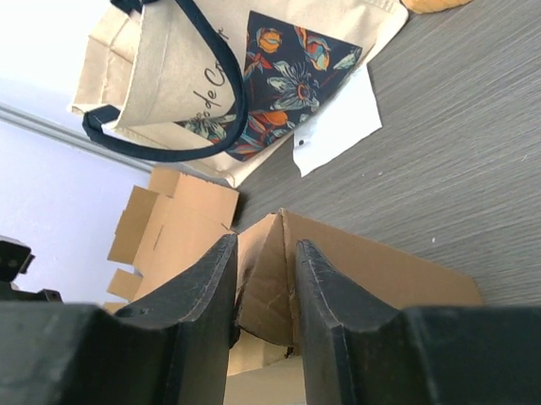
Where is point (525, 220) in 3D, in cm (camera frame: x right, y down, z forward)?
(17.1, 1.2, 24.5)

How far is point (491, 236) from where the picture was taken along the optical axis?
259mm

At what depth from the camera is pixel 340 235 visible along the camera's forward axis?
17.1cm

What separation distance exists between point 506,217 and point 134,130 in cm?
40.6

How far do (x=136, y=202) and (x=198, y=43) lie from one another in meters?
0.562

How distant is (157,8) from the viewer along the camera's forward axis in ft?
1.000

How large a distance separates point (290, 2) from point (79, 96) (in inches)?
10.41

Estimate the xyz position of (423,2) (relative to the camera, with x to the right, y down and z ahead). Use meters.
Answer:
(0.148, -0.194, 0.354)

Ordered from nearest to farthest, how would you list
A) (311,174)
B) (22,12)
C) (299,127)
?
(311,174) < (299,127) < (22,12)

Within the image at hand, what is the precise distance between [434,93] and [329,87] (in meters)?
0.125

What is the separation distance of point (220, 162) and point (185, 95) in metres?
0.198

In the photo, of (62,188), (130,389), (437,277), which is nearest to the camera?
(130,389)

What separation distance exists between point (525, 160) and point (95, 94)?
1.473ft

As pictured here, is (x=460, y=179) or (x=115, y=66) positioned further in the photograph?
(x=115, y=66)

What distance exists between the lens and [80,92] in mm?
438

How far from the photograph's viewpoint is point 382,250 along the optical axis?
18.7cm

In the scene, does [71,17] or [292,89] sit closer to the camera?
[292,89]

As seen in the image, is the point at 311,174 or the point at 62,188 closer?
the point at 311,174

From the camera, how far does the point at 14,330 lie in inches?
1.31

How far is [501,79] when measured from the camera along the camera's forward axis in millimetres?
289

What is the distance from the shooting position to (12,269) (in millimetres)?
379

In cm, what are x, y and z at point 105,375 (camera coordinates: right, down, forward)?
(-1.7, 1.8, 3.9)

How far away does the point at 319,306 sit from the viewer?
0.270 ft
